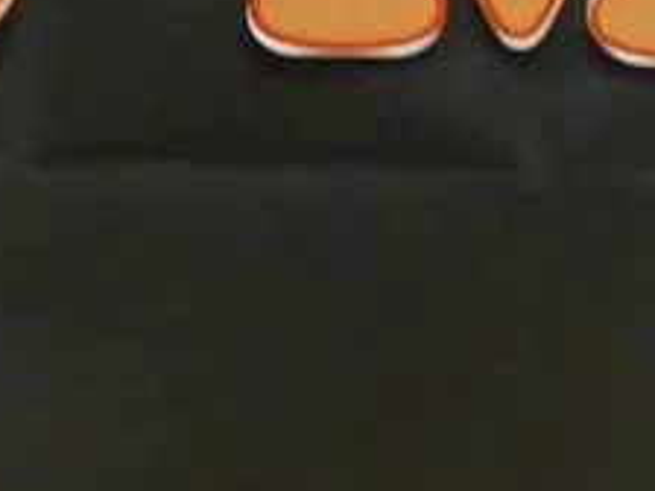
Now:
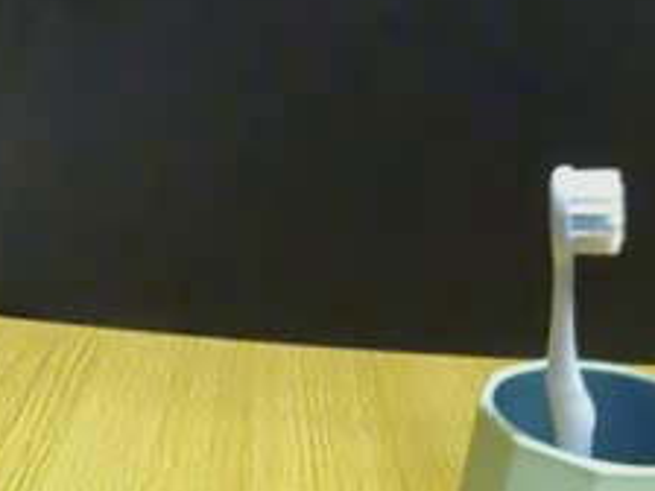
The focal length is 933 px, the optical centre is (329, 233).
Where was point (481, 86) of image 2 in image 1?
[264, 360]
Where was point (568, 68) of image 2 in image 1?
[332, 337]
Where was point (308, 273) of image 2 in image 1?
out of view
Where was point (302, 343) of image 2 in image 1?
out of view
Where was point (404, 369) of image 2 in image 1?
out of view
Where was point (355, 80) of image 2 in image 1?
[164, 366]
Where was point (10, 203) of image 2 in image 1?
out of view
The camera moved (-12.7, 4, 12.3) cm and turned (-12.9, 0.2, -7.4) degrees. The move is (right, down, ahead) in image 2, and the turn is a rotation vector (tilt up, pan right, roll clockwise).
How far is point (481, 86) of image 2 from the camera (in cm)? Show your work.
Match in image 1: (264, 360)
Lens distortion: too large to triangulate
Depth ≈ 48.3 cm
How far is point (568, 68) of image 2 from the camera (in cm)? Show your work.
Match in image 1: (332, 337)
Lens distortion: too large to triangulate
Depth ≈ 47.6 cm
